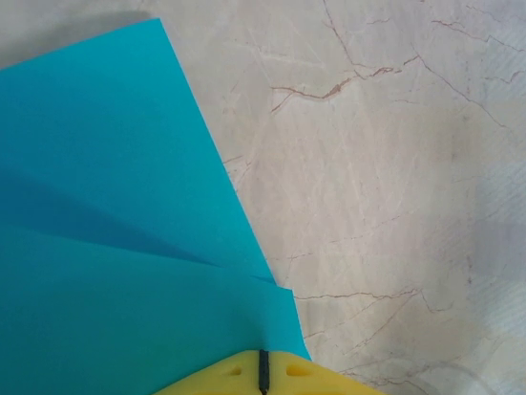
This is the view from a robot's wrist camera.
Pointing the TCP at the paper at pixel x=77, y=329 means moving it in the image up.
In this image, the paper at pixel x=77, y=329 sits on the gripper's left.
